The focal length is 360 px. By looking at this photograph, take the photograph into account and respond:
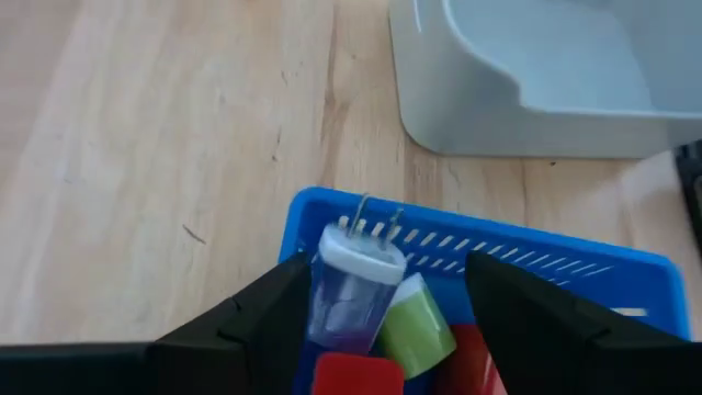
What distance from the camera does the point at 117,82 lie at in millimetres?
187

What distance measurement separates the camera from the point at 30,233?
15.8cm

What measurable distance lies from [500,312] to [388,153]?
0.130 m

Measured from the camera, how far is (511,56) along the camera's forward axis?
0.781 ft

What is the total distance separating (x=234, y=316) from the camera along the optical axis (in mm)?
66

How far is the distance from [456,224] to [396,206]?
0.024 meters

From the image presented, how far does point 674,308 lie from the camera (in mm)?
137

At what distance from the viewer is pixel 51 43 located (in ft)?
0.616

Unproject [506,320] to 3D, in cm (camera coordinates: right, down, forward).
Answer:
(3.5, 2.8, 8.2)

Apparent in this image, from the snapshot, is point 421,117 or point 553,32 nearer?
point 421,117

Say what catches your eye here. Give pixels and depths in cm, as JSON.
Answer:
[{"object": "basket", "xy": [527, 256], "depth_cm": 14.6}]

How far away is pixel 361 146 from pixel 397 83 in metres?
0.046

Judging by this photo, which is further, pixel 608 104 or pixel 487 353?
pixel 608 104

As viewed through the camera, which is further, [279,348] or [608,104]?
[608,104]

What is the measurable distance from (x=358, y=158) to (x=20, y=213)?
0.529 feet

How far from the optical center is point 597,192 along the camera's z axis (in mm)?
217

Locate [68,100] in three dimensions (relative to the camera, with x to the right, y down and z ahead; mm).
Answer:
(-146, -52, 180)

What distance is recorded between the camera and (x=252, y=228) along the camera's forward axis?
0.577 feet
